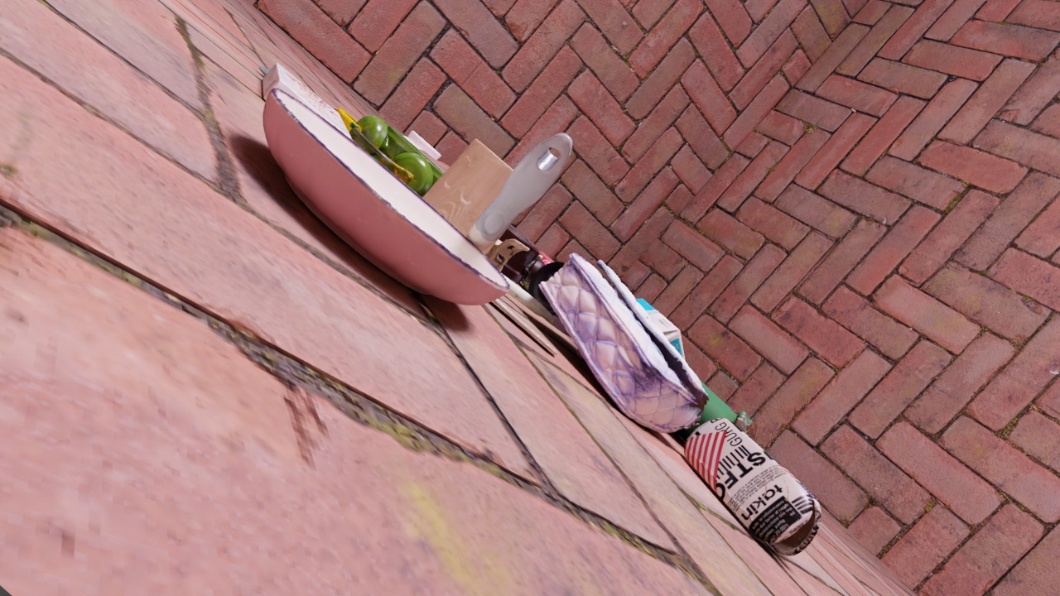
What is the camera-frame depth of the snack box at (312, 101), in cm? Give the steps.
Edge pixels: (262, 90), (348, 128)
True span across the view: about 9.7 cm
Span in the image = sqrt((348 - 262)^2 + (128 - 90)^2) = 94 px
Focal length: about 760 px
Distance = focal length * true span / span in the image = 760 * 9.7 / 94 = 78.4 cm
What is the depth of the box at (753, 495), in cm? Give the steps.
Edge pixels: (694, 429), (810, 544)
True span across the view: about 15.6 cm
Span in the image = sqrt((810 - 694)^2 + (544 - 429)^2) = 163 px
Distance = focal length * true span / span in the image = 760 * 15.6 / 163 = 72.7 cm
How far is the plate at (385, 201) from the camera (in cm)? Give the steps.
Edge pixels: (263, 107), (497, 299)
True span across the view: about 19.5 cm
Span in the image = sqrt((497 - 263)^2 + (299 - 107)^2) = 303 px
Distance = focal length * true span / span in the image = 760 * 19.5 / 303 = 48.9 cm
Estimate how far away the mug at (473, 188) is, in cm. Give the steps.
Edge pixels: (497, 155), (444, 217)
True span across the view: about 8.1 cm
Span in the image = sqrt((497 - 444)^2 + (217 - 155)^2) = 82 px
Distance = focal length * true span / span in the image = 760 * 8.1 / 82 = 75.1 cm
